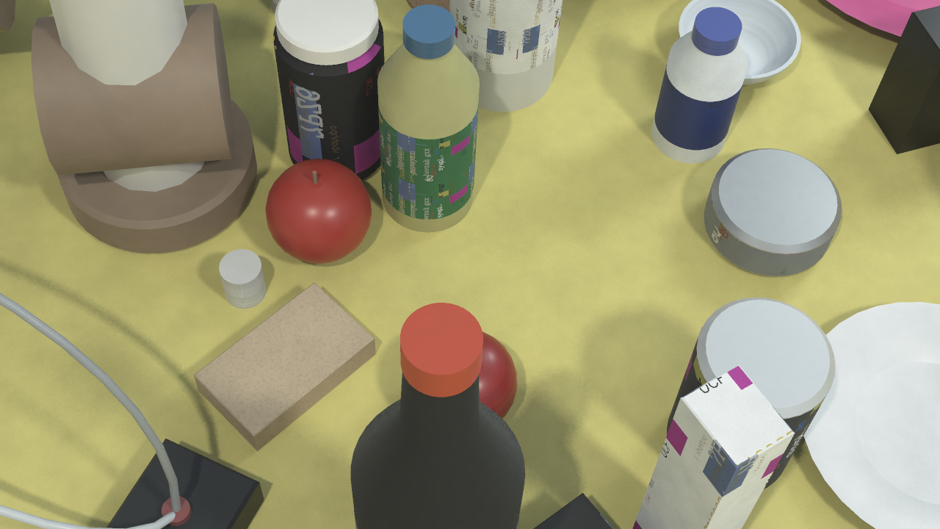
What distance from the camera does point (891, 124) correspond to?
2.945 feet

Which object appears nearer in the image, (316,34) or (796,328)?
(796,328)

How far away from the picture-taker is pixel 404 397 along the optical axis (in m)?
0.489

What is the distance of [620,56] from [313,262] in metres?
0.289

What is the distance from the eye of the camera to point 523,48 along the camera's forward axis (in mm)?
860

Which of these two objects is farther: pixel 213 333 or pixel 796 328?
pixel 213 333

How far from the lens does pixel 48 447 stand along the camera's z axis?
0.760 meters

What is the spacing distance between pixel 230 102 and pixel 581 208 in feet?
0.799

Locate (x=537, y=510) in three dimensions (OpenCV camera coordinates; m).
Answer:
(0.040, 0.143, 0.748)

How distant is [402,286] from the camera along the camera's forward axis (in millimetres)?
829

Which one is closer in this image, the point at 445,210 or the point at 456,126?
the point at 456,126

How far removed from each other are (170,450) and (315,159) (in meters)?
0.205

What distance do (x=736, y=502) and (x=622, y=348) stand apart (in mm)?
196

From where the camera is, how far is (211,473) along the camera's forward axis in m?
0.722

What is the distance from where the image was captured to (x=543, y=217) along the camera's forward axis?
86.3 cm

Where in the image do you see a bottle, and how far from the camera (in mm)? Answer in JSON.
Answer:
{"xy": [700, 88], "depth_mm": 828}

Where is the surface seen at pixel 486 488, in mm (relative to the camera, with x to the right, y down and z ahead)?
(7, 92, 528)

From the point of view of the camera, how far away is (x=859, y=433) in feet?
2.550
